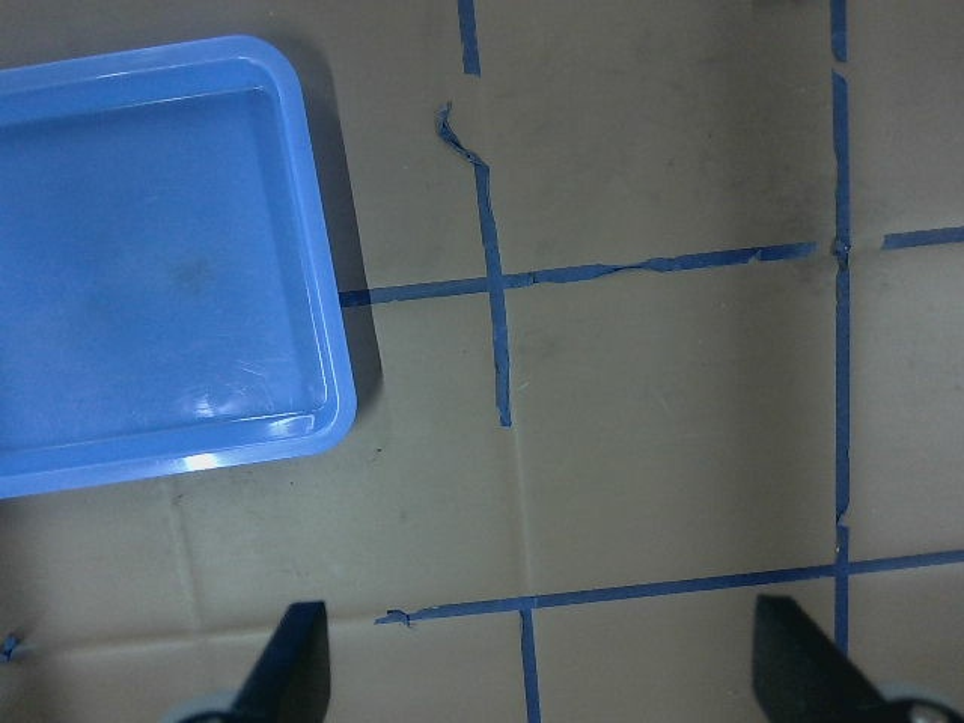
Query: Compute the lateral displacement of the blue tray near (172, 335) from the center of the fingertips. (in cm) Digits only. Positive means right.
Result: -22.7
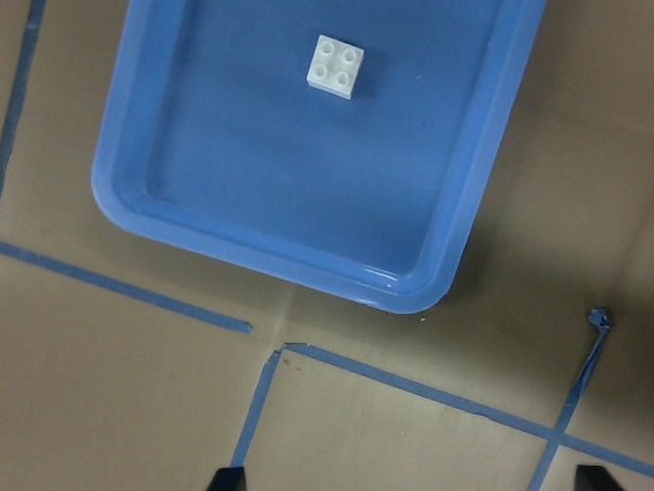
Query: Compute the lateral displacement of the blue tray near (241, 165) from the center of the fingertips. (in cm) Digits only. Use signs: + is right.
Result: -11.0
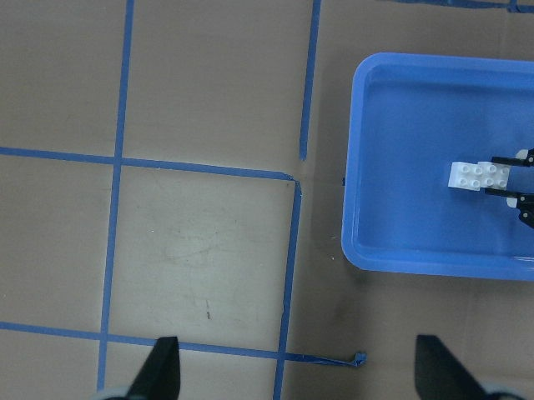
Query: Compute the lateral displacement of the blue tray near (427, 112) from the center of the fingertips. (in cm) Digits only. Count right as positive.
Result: +18.9
